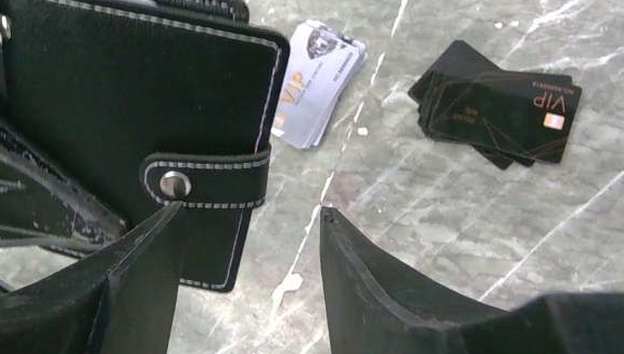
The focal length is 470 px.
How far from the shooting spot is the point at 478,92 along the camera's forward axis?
33.9 cm

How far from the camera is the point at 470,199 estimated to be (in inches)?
13.49

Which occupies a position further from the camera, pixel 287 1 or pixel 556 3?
pixel 287 1

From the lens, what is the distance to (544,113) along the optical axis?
0.329 metres

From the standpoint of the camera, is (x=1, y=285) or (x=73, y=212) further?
(x=1, y=285)

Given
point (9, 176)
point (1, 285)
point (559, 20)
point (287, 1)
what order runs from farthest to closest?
point (1, 285) → point (287, 1) → point (559, 20) → point (9, 176)

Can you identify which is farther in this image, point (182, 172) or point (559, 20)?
point (559, 20)

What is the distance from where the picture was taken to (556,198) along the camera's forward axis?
33.1cm

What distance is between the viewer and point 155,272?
0.361 ft

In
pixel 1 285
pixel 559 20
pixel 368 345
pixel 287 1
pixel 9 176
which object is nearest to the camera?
pixel 368 345

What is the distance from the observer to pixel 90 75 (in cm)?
13.1

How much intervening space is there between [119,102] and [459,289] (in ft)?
0.907

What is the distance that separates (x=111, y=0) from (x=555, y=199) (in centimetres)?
30.8

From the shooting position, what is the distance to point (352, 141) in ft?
1.192

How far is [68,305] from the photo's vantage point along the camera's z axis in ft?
0.227

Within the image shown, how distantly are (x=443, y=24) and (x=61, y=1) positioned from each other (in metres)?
0.296

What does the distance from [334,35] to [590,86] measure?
0.180 meters

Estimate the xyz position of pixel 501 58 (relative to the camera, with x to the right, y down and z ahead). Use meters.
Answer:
(0.134, -0.085, 0.345)

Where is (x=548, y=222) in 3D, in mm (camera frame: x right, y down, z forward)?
(157, 30, 331)

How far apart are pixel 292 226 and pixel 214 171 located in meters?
0.225

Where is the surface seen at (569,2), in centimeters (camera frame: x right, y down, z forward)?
(17.8, -12.1, 33.8)

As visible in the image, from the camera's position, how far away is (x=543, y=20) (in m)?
0.341

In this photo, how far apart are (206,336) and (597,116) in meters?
0.325
